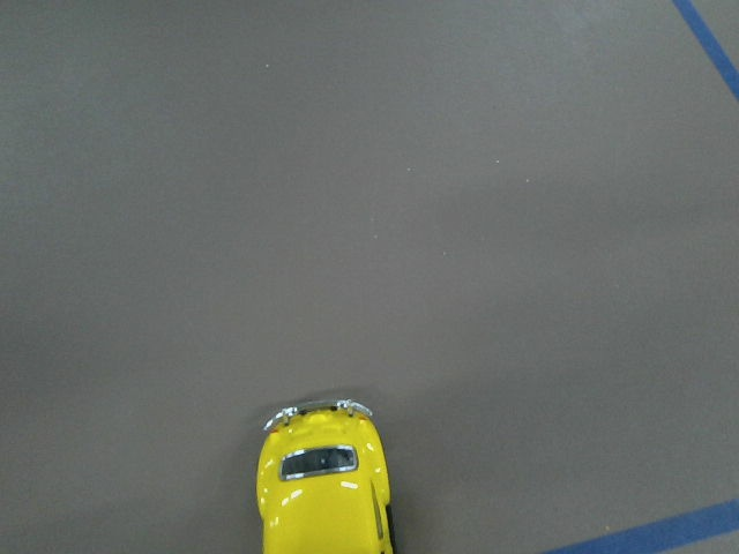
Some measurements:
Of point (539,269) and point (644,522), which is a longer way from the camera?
point (539,269)

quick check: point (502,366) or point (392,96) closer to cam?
point (502,366)

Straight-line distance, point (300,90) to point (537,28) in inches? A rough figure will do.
5 inches

